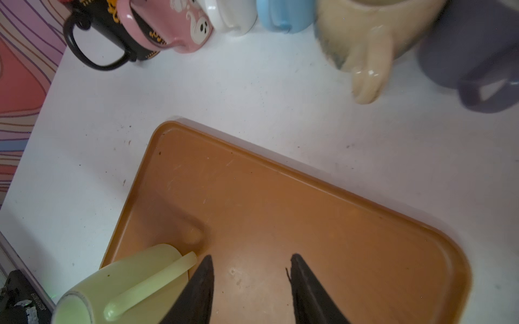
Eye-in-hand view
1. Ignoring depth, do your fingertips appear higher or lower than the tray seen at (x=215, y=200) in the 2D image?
Lower
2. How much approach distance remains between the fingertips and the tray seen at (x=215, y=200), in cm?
13.4
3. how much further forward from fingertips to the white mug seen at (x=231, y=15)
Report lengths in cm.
20.8
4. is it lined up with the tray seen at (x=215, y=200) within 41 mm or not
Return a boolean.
False
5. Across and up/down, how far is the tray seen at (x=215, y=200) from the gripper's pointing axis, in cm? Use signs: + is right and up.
[-4.9, -6.5]
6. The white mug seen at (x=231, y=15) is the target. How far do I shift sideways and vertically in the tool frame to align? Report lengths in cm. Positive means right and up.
[-2.5, 13.8]
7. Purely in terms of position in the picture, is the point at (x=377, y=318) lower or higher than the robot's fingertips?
Lower
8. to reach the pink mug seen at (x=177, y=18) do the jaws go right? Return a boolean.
False
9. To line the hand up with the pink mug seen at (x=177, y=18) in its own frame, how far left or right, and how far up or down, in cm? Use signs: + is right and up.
[-9.9, 13.9]
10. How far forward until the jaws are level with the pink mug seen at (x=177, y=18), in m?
0.229
